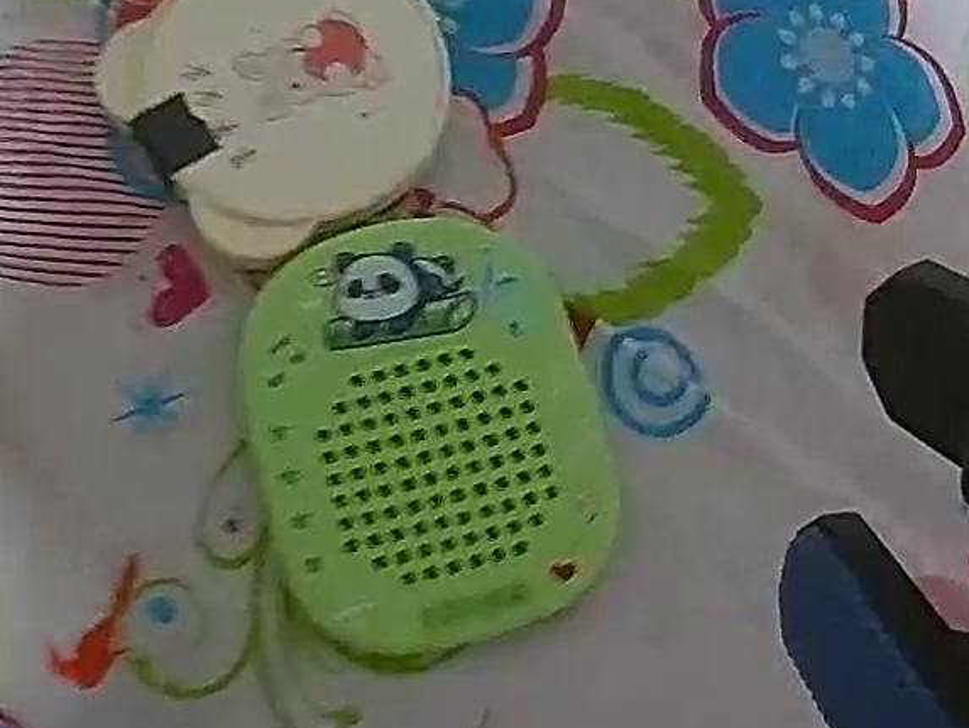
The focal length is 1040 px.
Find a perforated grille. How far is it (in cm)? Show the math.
Pixel: (440, 481)
Edges: (419, 354), (454, 580)
Apparent span = √((454 − 419)² + (580 − 354)²) = 229 px
Real span ≈ 4.8 cm
Distance from the camera = focal length × real span ÷ apparent span = 1040 × 4.8 ÷ 229 = 21.8 cm
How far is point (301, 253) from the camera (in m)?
0.226
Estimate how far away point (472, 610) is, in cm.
20.1
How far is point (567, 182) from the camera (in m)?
0.242
